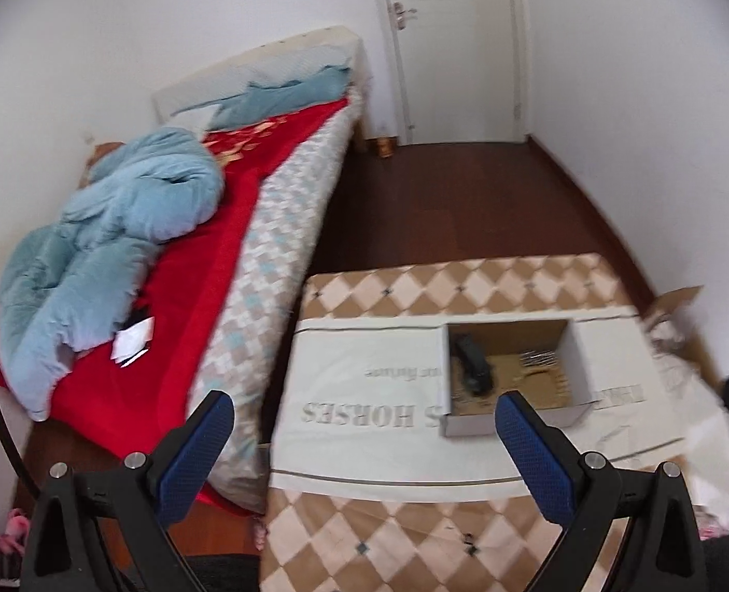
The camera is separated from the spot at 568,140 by one hundred thirty-five centimetres.
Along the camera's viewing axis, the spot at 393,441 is thirty-five centimetres out.
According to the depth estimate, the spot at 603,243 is one hundred fourteen centimetres from the camera.
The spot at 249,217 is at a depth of seventy centimetres.
